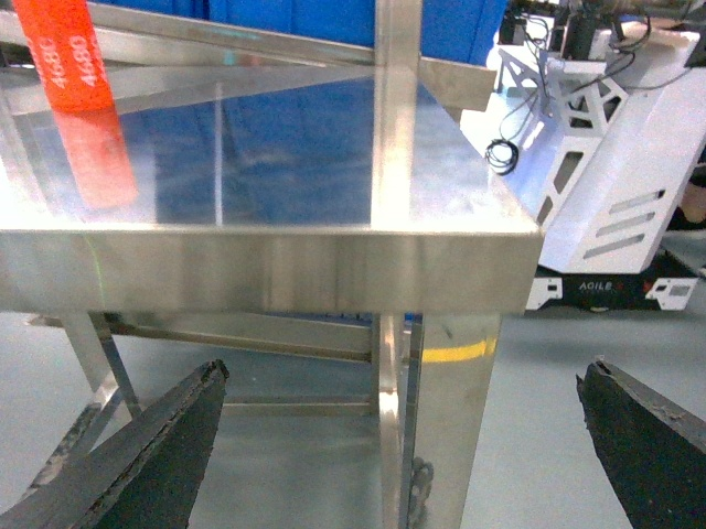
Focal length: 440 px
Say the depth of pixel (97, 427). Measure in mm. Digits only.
843

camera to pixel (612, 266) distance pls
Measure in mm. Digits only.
1362

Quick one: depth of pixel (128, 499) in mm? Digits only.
65

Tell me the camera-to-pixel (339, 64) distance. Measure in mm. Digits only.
687

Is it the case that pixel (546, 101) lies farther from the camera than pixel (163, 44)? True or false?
True

